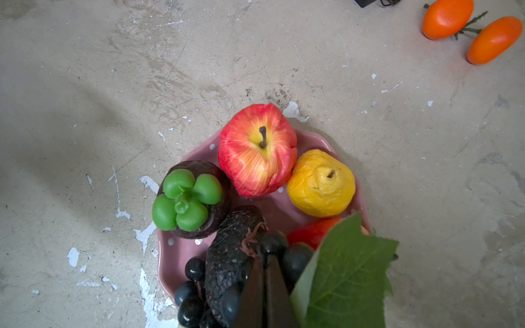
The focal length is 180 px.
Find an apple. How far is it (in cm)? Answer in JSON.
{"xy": [257, 141], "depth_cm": 13.1}
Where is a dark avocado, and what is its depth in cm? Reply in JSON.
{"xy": [227, 257], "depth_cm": 12.9}
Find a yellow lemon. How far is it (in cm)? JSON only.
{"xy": [321, 183], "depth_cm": 13.4}
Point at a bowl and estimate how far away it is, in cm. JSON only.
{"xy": [285, 217], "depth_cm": 18.5}
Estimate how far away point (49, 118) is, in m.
0.22
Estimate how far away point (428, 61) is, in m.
0.23
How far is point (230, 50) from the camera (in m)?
0.24
